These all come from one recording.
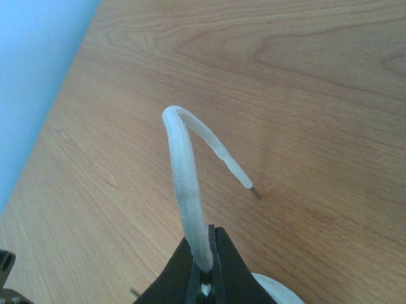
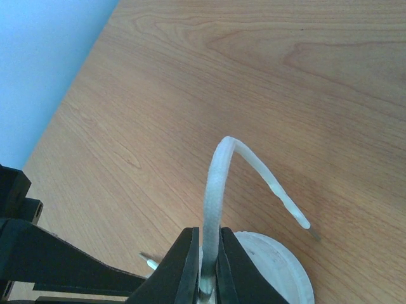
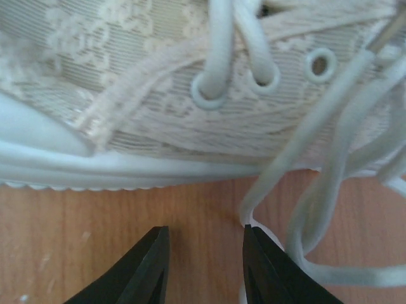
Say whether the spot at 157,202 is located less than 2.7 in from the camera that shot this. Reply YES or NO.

NO

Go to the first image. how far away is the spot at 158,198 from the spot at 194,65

5.3 in

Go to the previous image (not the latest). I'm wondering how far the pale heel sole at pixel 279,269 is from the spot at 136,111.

10.2 in

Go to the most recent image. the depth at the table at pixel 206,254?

4.4 in

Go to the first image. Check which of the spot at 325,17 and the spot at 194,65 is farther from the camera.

The spot at 194,65

